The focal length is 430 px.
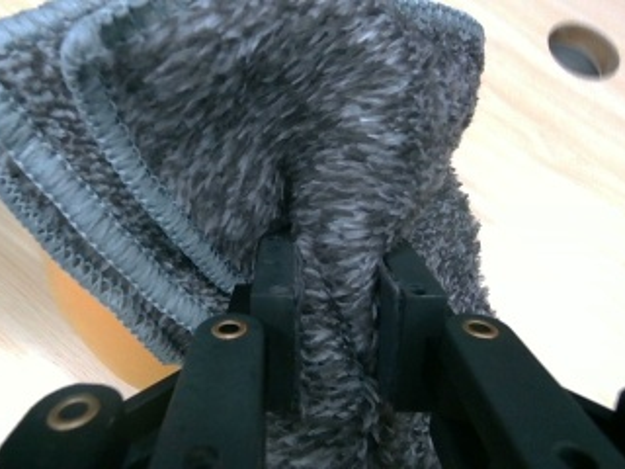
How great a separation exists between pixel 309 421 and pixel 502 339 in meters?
0.042

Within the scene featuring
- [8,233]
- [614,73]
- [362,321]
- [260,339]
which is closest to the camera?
[260,339]

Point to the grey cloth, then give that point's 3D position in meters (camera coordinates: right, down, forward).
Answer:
(272, 127), at (-0.009, -0.022, 0.089)

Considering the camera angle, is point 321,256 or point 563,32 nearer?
point 321,256

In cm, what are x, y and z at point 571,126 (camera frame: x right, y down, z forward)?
(16.1, -6.8, 27.0)

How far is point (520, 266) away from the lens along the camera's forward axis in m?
0.226

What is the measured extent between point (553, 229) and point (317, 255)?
0.653ft

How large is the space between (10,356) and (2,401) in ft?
0.060

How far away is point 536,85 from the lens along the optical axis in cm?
28.0

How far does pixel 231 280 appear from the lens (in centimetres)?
9.1

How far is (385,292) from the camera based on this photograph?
0.084 m

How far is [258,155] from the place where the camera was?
0.296ft

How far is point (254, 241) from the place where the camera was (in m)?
0.094

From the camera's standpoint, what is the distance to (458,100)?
10.2 centimetres

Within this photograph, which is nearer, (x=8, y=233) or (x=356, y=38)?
(x=356, y=38)

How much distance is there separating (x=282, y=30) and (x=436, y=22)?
0.125 ft

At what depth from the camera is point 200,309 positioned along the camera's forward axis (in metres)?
0.087

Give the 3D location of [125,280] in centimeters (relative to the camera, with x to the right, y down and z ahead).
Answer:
(-3.7, 0.9, 8.3)
